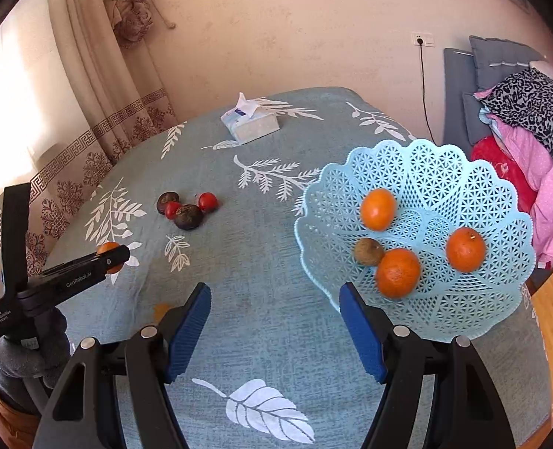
the depth at the spot at [102, 234], in inches? Just the number. -> 13.8
Say the depth of the spot at [373, 343]. Use inches. Just the number. -> 2.7
closer to camera: the light blue lattice basket at [442, 178] or the spot at [335, 388]? -> spot at [335, 388]
Could you estimate how far the spot at [145, 176] is from the camera, in inches? Just the number. -> 18.4
Is the spot at [219, 100] in front of the spot at [325, 345], as seen from the camera? Write 1 for yes and 0 for no. -> 0
What's the camera's distance to the spot at [442, 221], in inches? Just the number. -> 7.5
Q: distance between the light blue lattice basket at [442, 178] and the spot at [373, 343], in inches? Just the number. -> 8.5
